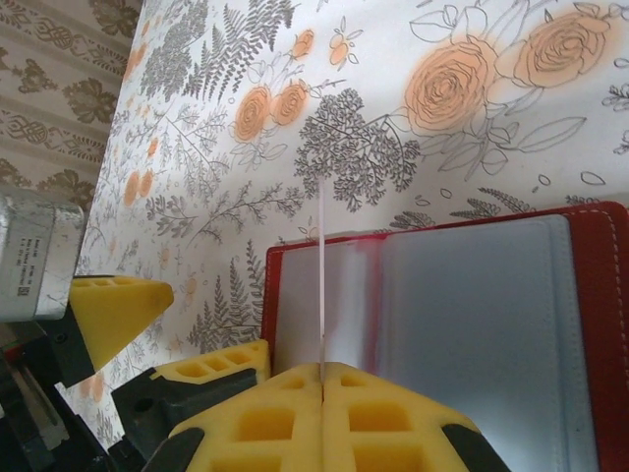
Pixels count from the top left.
Prompt: Along the viewing direction, how far away is the spot at pixel (x=127, y=210)?
Response: 40.7 cm.

Prompt: How far back from the spot at pixel (x=142, y=287) is the spot at pixel (x=74, y=200) along the optical axis?
Response: 33.0 cm.

Prompt: Give the depth of the open card holder seen at (x=462, y=324) relative to the camera.
Response: 12.7 cm.

Prompt: Is the spot at pixel (x=458, y=334) nearer to the camera than the spot at pixel (x=440, y=143), or the other way round?
Response: The spot at pixel (x=458, y=334).

Prompt: distance from camera to the spot at pixel (x=368, y=322)?
Response: 15.4 cm.

